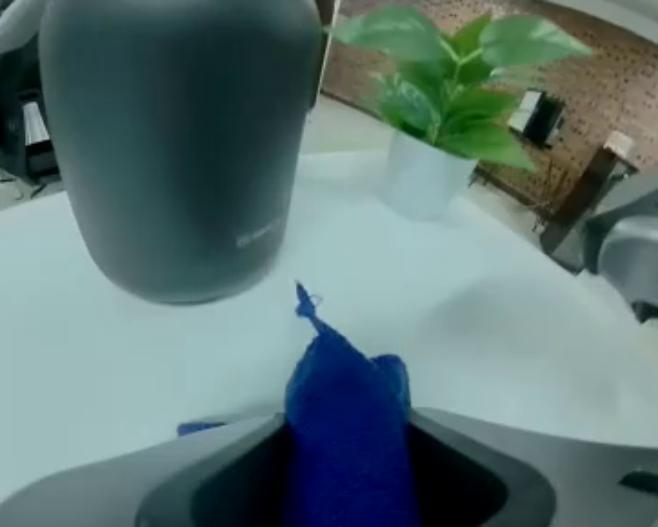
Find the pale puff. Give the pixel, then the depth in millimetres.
pale puff not found
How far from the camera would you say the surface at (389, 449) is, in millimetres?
84
